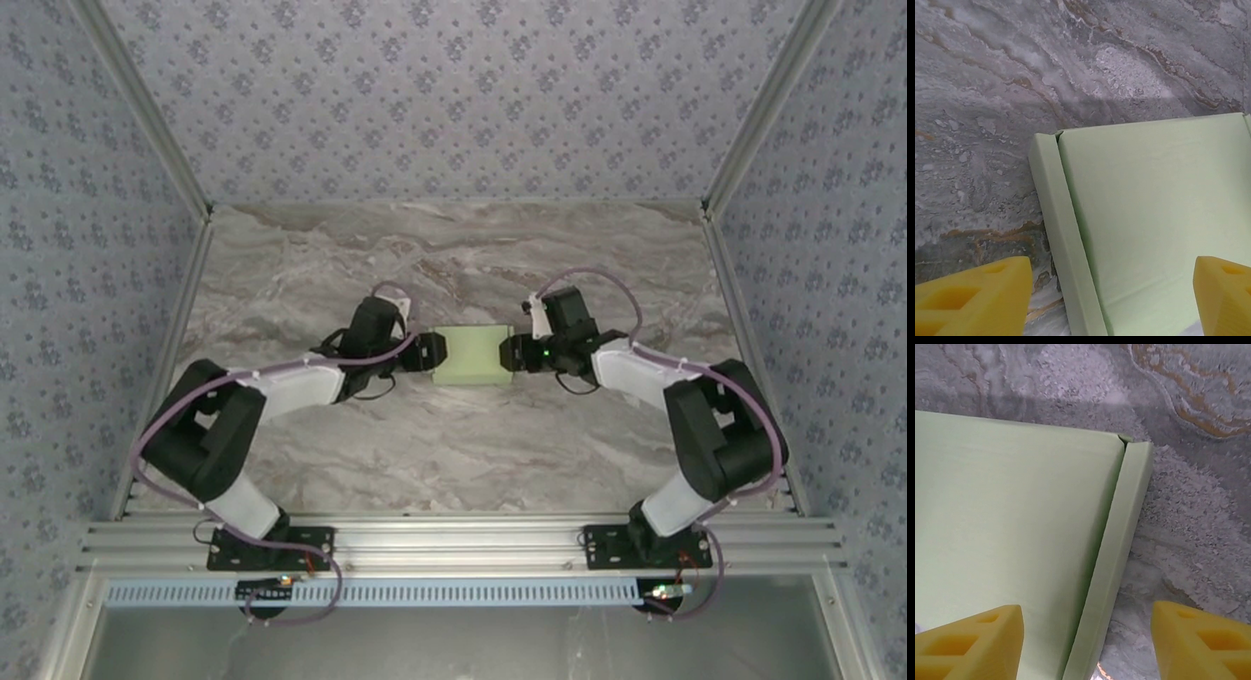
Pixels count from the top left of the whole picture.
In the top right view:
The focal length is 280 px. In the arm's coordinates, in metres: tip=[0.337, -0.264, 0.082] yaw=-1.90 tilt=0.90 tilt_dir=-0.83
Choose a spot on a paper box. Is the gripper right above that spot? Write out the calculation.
Paper box: pixel (1161, 211)
Going straight down, the gripper lands at: (1083, 268)
Gap right in the image: about 0.041 m
Gap up in the image: about 0.027 m
Image right, in the arm's axes = (cos(yaw), sin(yaw)) = (cos(-1.90), sin(-1.90)) = (-0.323, -0.946)
Image up, in the arm's axes = (-sin(yaw), cos(yaw)) = (0.946, -0.323)
Move = gap right * image right + gap up * image up = 0.041 * (-0.323, -0.946) + 0.027 * (0.946, -0.323) = (0.012, -0.048) m
Goal = tip + move = (0.337, -0.264) + (0.012, -0.048) = (0.349, -0.312) m
Distance to move = sqrt(0.012^2 + (-0.048)^2) = 0.049 m
Lined up (within 0.02 m)? 0.049 >= 0.02, so no
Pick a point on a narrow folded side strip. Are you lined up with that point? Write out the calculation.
Narrow folded side strip: pixel (1065, 238)
Going straight down, the gripper lands at: (1083, 268)
Gap right in the image: about -0.008 m
Gap up in the image: about 0.012 m
Image right, in the arm's axes = (cos(yaw), sin(yaw)) = (cos(-1.90), sin(-1.90)) = (-0.323, -0.946)
Image up, in the arm's axes = (-sin(yaw), cos(yaw)) = (0.946, -0.323)
Move = gap right * image right + gap up * image up = -0.008 * (-0.323, -0.946) + 0.012 * (0.946, -0.323) = (0.014, 0.004) m
Goal = tip + move = (0.337, -0.264) + (0.014, 0.004) = (0.351, -0.260) m
Distance to move = sqrt(0.014^2 + 0.004^2) = 0.015 m
Lined up (within 0.02 m)? 0.015 < 0.02, so yes
